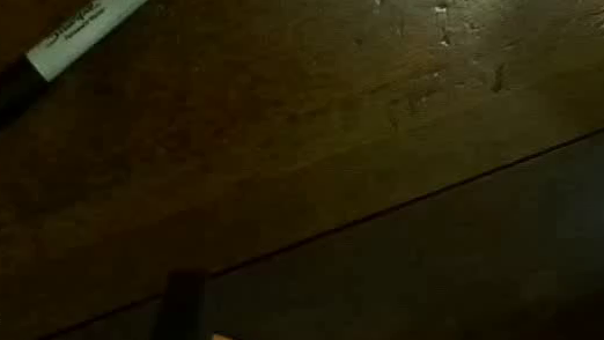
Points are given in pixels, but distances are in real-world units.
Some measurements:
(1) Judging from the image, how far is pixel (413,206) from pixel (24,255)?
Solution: approximately 8.3 in
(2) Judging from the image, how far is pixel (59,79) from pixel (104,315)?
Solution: approximately 5.0 in
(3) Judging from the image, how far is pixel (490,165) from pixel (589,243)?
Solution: approximately 3.1 in
